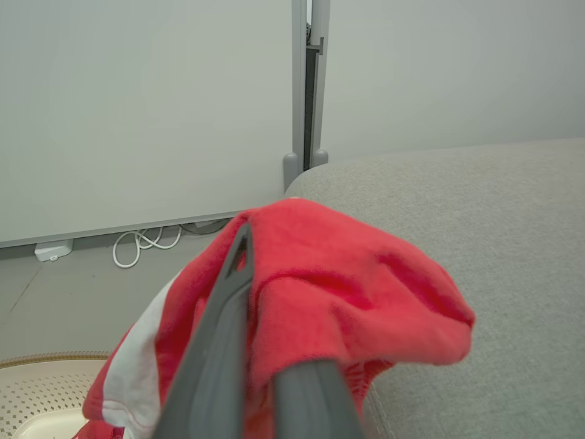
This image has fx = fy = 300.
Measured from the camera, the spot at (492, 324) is 24.0 cm away.
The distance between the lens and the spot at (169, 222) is 81.3 cm.
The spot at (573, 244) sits 30.3 cm from the camera.
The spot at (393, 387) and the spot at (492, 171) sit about 34.3 cm from each other.
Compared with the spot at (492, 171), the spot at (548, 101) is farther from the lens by 39.1 cm.
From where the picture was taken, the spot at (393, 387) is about 22.1 cm away.
